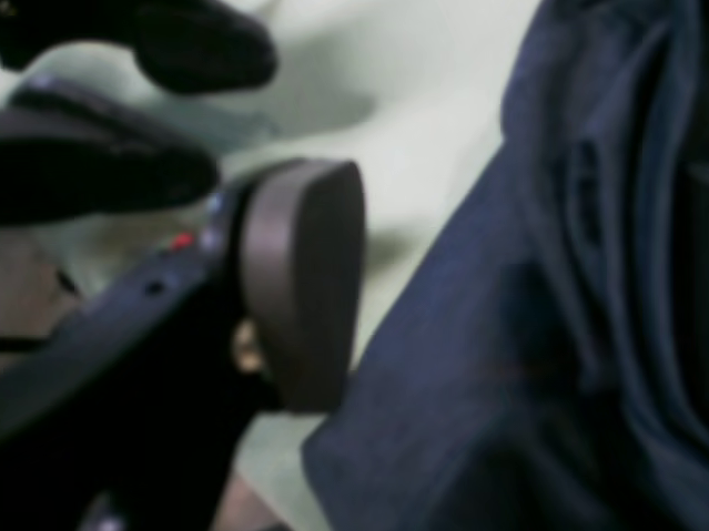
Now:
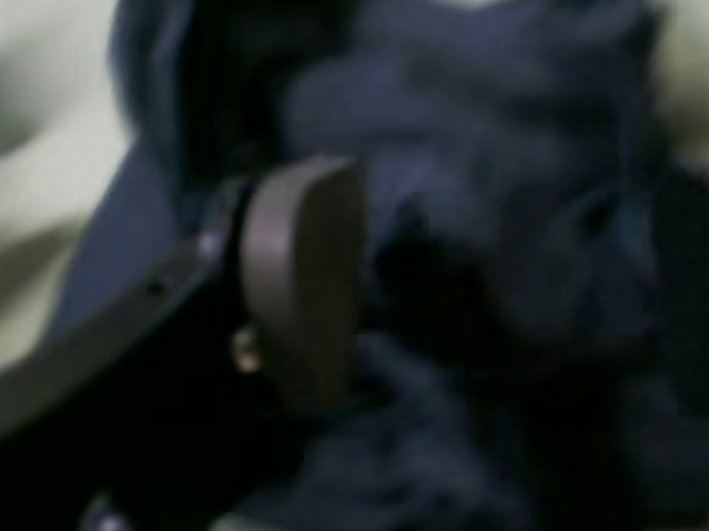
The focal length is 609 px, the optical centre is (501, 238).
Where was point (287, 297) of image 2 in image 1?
on the gripper
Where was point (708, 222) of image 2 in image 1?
on the gripper
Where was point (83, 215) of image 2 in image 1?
[410, 225]
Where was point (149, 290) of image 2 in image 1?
on the gripper
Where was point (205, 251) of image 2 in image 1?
on the gripper
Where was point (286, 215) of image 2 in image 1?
on the gripper
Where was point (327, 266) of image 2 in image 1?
on the gripper
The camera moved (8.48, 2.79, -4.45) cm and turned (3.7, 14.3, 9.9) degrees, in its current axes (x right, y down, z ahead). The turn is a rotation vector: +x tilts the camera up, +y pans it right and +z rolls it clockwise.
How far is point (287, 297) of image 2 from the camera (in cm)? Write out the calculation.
Match in image 1: it moves with the camera, so can't triangulate
Depth ≈ 8.0 cm
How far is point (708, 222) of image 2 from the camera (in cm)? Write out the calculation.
Match in image 1: it moves with the camera, so can't triangulate
Depth ≈ 8.9 cm
